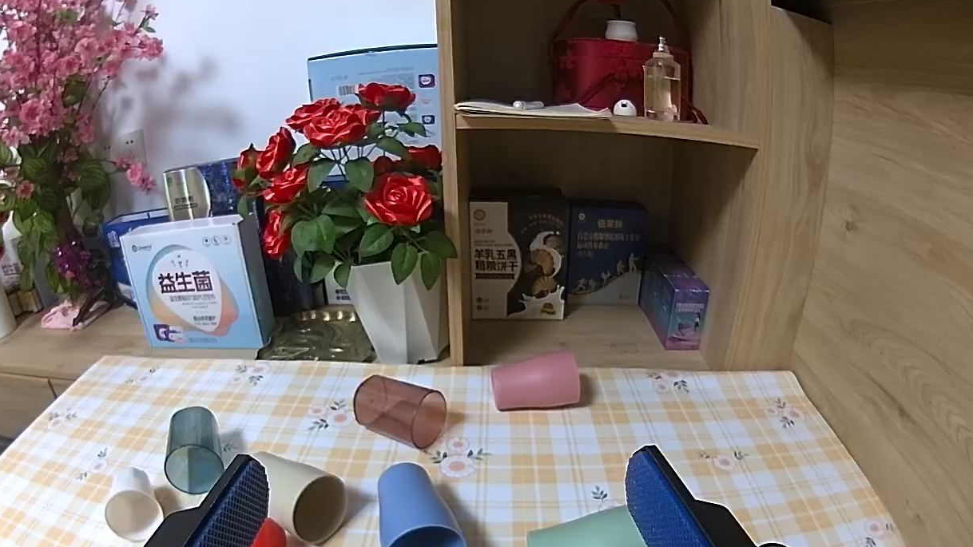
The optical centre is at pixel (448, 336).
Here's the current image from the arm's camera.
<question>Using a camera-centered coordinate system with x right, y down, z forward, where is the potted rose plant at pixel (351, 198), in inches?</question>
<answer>(-4.5, -6.6, 23.7)</answer>
